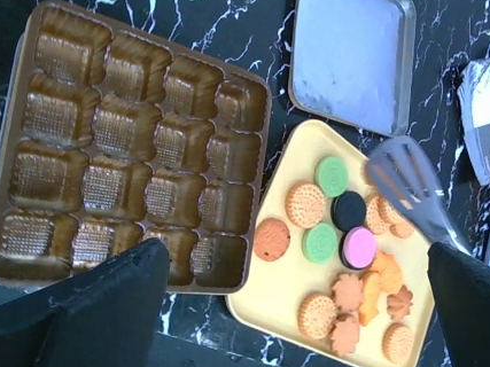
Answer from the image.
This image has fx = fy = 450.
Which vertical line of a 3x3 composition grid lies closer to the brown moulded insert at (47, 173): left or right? Left.
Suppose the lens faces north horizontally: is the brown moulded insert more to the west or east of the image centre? West.
